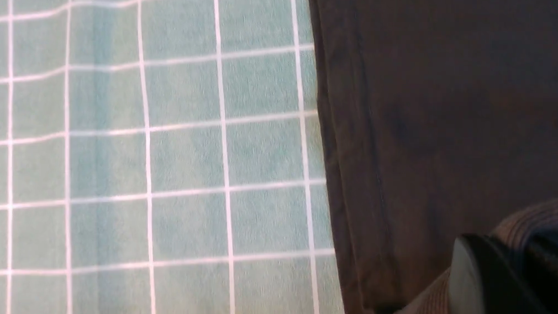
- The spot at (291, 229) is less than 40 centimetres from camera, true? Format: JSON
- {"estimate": true}
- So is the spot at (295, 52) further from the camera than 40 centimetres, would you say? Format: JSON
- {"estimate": false}
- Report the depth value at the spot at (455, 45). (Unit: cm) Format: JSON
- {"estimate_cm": 27.1}
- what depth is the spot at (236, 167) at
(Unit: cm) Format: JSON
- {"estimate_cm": 29.5}
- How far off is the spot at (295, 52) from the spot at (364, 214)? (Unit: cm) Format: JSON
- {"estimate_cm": 10.3}
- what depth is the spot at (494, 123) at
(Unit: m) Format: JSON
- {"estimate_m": 0.265}
